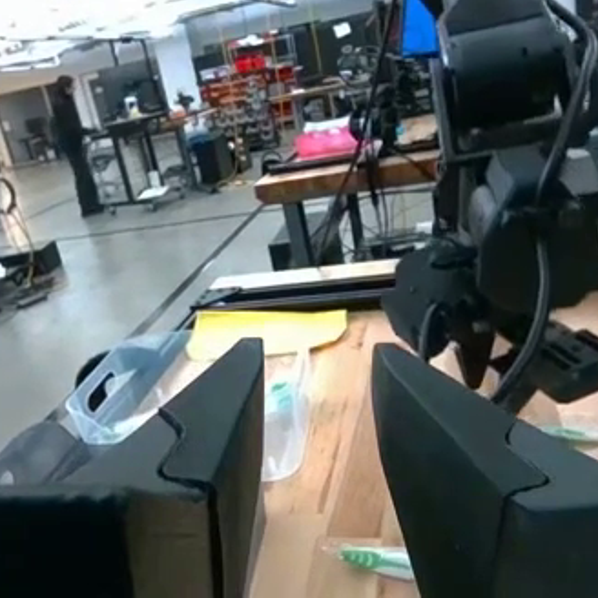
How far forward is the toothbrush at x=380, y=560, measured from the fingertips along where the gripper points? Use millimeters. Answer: 201 mm
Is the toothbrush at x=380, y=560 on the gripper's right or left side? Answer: right
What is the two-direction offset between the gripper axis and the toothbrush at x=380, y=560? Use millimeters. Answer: 62 mm right; 251 mm down
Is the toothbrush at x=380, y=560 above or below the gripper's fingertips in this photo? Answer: below
